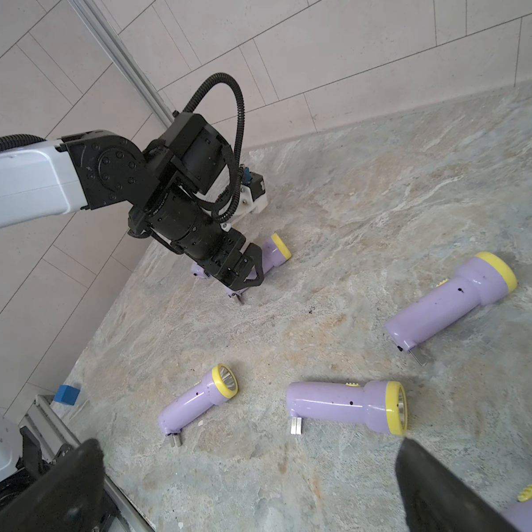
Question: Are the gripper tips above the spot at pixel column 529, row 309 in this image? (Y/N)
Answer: N.

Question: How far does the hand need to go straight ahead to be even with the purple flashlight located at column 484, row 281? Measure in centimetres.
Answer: 20 centimetres.

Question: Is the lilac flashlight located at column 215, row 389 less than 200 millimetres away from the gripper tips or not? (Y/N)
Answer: N.

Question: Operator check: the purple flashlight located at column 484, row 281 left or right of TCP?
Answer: Right.

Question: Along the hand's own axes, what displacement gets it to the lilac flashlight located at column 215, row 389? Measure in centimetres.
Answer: Left by 4 centimetres / down by 21 centimetres / forward by 24 centimetres.

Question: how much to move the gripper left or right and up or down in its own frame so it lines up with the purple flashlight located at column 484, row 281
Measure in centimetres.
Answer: Right by 23 centimetres / down by 4 centimetres.

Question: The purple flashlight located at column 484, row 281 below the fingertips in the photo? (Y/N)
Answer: N.

